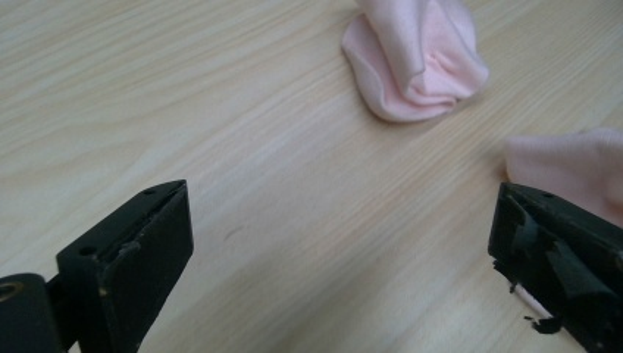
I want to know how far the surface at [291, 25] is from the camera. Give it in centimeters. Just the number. 18.5
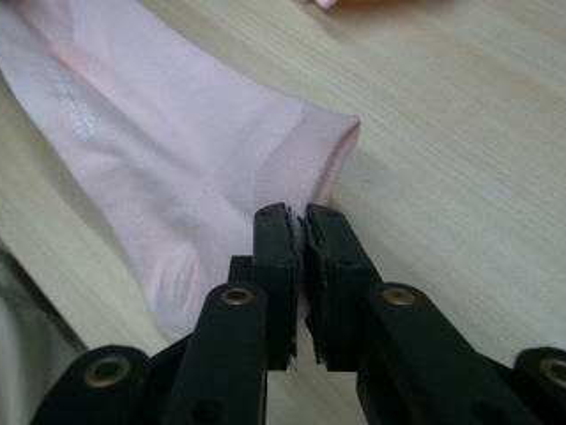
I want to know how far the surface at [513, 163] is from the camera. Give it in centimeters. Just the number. 14.5
